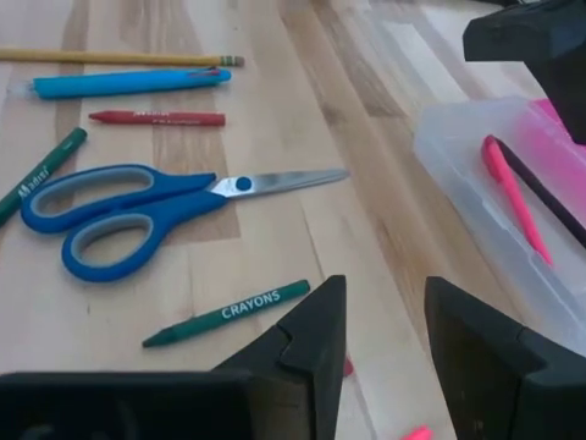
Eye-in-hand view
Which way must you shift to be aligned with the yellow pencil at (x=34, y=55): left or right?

Left.

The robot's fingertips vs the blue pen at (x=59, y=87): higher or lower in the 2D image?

In the 2D image, the robot's fingertips appear lower than the blue pen at (x=59, y=87).

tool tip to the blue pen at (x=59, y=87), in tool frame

Move 209 mm to the left, 48 mm up and 186 mm forward.

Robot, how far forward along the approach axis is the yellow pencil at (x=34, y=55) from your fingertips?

The yellow pencil at (x=34, y=55): 216 mm.

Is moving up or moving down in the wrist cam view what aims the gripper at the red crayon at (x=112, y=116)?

Up, in its own frame.

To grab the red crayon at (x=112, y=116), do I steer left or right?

Left for the red crayon at (x=112, y=116).

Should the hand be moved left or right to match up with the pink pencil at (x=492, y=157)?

I'd say right.

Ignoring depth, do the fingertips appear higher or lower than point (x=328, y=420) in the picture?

In the picture, the fingertips appear higher than point (x=328, y=420).

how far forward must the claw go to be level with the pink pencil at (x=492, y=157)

Close to 244 mm.

